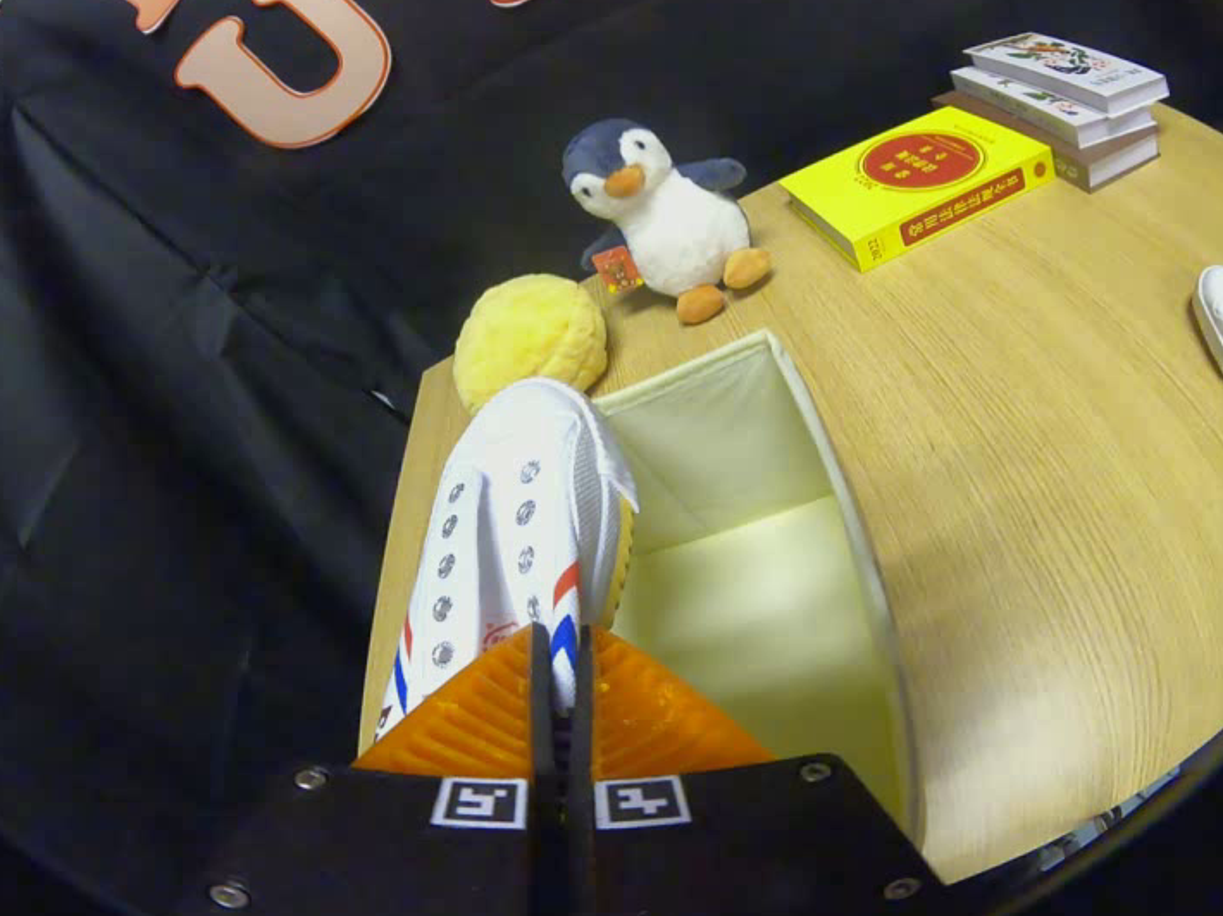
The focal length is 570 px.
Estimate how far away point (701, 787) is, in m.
0.065
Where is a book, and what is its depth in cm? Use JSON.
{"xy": [917, 183], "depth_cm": 43.0}
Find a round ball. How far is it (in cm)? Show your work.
Pixel: (529, 338)
Opposite edges: (453, 352), (607, 324)
Apparent span = sqrt((607 - 453)^2 + (352 - 324)^2) = 157 px
True span: about 15.0 cm
Depth = focal length * true span / apparent span = 570 * 15.0 / 157 = 54.5 cm
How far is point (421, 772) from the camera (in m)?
0.078
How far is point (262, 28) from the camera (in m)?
0.529
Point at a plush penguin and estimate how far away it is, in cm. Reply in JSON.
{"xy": [665, 217], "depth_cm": 49.4}
